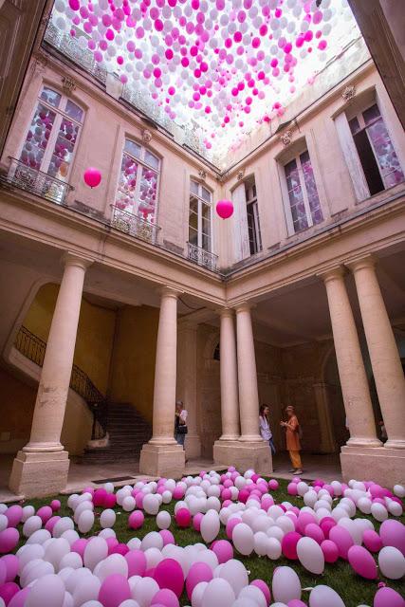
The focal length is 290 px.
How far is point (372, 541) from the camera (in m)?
2.633
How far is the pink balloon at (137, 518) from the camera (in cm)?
336.5
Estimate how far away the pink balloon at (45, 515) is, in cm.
338.9
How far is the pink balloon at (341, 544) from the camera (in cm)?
258.4
